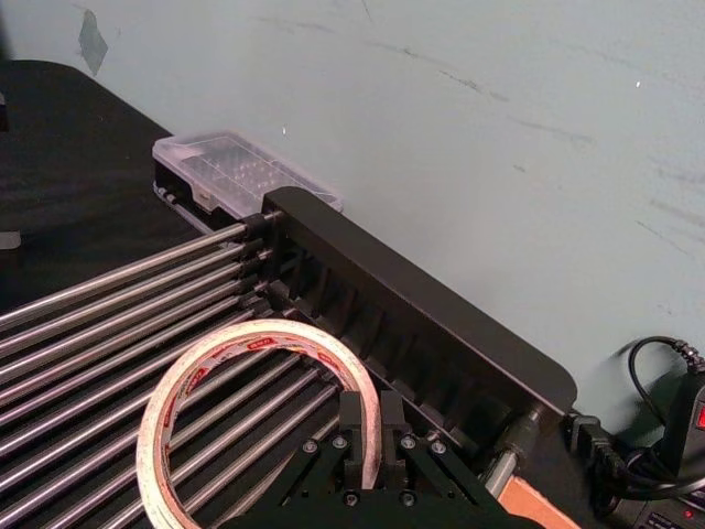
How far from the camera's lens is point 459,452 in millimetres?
249

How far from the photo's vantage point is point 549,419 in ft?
0.67

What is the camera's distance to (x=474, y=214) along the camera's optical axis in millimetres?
312

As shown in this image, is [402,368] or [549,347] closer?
[402,368]

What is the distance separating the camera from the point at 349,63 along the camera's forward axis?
33.2 cm

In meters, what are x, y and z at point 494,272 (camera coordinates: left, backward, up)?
(-0.102, -0.320, -0.001)

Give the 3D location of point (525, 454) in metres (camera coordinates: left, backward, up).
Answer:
(-0.074, -0.188, -0.080)

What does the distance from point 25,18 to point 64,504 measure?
766 millimetres

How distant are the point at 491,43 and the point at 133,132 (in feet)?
1.35

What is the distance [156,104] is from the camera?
51.5 cm

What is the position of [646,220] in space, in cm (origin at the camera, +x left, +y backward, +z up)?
(-16.6, -24.5, 2.9)

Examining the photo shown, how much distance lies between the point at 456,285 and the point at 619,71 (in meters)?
0.18

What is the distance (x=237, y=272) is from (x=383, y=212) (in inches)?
5.30

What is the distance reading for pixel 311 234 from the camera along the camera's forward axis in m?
0.27

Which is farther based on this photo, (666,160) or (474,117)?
(474,117)

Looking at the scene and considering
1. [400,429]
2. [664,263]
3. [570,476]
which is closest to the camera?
[400,429]

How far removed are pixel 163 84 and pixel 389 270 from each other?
15.81 inches

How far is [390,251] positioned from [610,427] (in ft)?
0.68

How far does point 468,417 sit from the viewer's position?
24.5 centimetres

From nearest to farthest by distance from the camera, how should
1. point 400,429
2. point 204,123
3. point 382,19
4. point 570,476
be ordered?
point 400,429 < point 570,476 < point 382,19 < point 204,123

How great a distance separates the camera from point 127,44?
0.51 meters

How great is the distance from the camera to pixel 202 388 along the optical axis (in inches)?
9.79
